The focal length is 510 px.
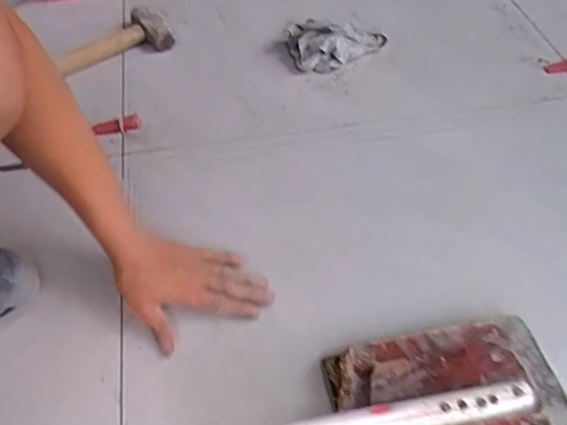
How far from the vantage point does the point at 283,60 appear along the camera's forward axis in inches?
33.37

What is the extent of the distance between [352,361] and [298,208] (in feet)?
0.80

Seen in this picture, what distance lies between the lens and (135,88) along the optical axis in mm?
806

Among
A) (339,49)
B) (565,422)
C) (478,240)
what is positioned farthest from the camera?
(478,240)

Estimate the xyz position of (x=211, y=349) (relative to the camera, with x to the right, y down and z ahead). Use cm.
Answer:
(-7.8, 14.8, 54.6)

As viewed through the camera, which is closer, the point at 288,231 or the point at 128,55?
the point at 288,231

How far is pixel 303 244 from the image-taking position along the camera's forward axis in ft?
2.17

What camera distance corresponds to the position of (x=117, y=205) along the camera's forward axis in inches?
19.98

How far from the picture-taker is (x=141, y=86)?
0.81 meters

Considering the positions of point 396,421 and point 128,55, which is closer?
point 396,421

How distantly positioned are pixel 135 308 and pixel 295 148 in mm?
333

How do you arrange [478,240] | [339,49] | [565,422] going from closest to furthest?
[565,422] → [339,49] → [478,240]

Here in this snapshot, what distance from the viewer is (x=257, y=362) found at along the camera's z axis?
545mm

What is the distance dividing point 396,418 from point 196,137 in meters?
0.49

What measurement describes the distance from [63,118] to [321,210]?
345mm

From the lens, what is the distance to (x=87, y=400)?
20.54 inches

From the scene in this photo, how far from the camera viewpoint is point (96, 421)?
509mm

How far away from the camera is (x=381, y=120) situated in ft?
2.65

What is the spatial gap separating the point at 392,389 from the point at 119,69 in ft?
2.15

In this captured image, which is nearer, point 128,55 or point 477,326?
point 477,326

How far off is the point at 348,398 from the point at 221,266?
0.20 meters

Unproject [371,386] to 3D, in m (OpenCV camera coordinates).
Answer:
(0.083, 0.165, 0.479)

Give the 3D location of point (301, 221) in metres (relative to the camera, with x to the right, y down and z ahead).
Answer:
(0.024, 0.012, 0.679)
